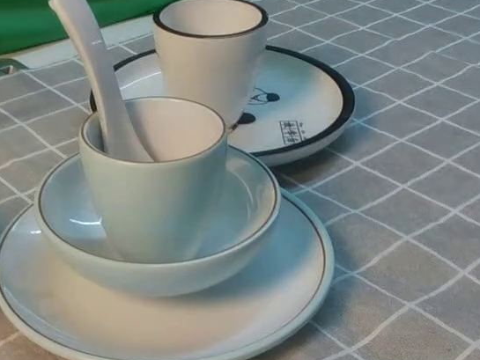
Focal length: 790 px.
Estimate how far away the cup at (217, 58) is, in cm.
52.4
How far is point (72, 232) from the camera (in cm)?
40.8
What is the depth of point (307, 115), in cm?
58.2
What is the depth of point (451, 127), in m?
0.584
